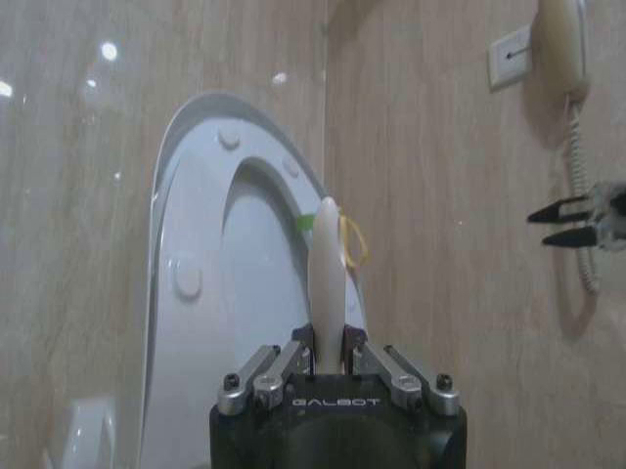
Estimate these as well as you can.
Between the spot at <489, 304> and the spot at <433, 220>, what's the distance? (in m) Around 0.206 metres, point to point.
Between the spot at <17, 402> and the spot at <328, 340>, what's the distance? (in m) Around 0.580 metres, point to point.
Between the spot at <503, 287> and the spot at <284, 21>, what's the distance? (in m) Around 0.875 metres, point to point.
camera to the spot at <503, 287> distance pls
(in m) 0.695 metres, roughly.
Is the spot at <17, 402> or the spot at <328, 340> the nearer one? Looks like the spot at <328, 340>.
